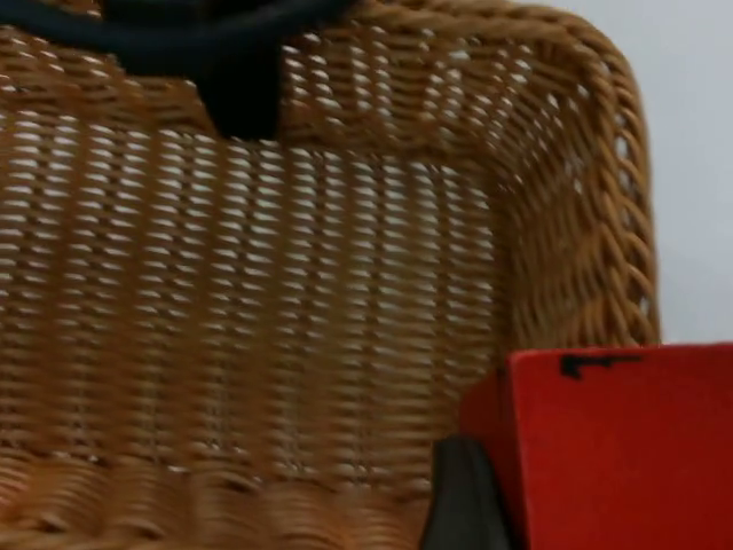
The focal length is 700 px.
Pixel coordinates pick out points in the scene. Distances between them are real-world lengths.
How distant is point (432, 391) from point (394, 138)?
0.327ft

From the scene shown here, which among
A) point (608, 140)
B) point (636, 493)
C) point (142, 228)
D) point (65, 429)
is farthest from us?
point (142, 228)

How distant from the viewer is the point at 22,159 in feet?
0.870

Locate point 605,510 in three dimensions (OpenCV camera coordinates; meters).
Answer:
(0.029, 0.026, 0.085)

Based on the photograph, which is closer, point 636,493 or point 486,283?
point 636,493

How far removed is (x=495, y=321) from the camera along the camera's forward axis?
27.1 centimetres

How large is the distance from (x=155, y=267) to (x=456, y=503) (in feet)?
0.649

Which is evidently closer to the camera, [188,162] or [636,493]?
[636,493]

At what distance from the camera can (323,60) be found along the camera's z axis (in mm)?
245

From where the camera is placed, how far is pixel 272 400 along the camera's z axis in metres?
0.254

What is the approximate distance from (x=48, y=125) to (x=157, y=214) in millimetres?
54

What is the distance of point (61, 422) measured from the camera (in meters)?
0.245

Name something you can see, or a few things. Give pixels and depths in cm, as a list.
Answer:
- red block [619,448]: 8.7 cm

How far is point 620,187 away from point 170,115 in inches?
6.50

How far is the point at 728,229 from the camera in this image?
0.328 m

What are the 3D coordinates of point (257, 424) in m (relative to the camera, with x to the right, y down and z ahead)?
(-0.039, 0.047, 0.252)

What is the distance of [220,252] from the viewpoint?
26.6 cm

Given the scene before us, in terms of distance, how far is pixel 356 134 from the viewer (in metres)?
0.274
